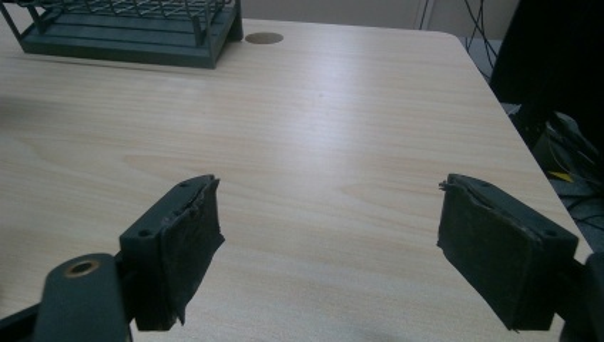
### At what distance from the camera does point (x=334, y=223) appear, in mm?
170 millimeters

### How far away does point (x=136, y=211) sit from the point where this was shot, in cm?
17.1 centimeters

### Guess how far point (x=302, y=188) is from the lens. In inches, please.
7.4 inches

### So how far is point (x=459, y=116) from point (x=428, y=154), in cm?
6.7 centimeters

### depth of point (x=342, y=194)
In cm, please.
18.7 centimeters

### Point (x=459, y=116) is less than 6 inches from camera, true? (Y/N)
N

